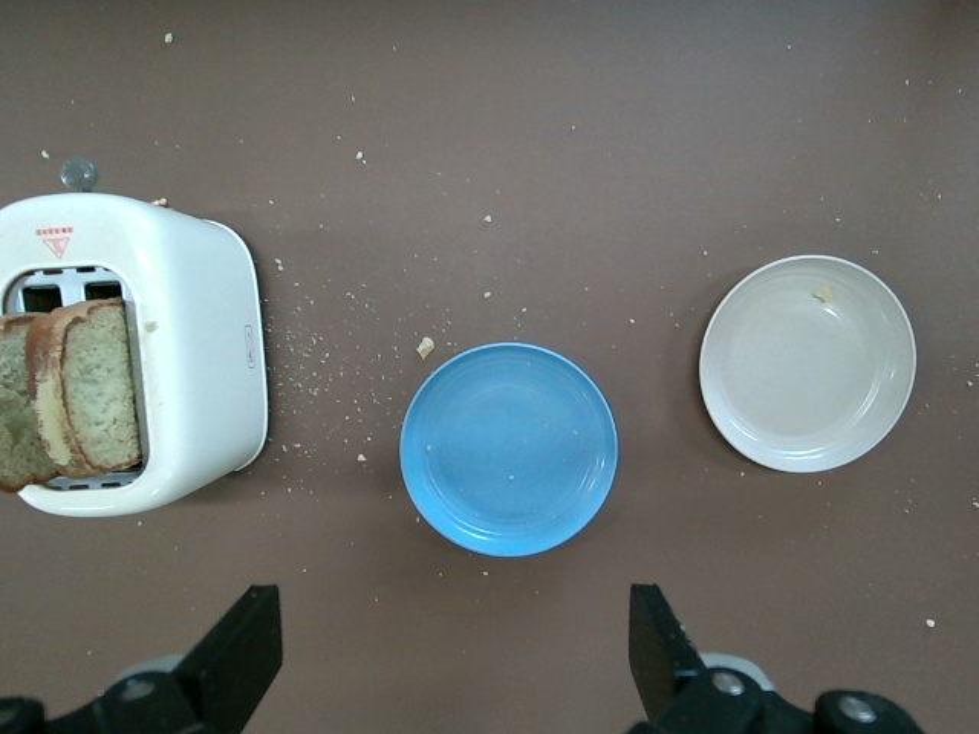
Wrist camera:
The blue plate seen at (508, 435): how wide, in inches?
7.8 in
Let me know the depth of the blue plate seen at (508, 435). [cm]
55.6 cm
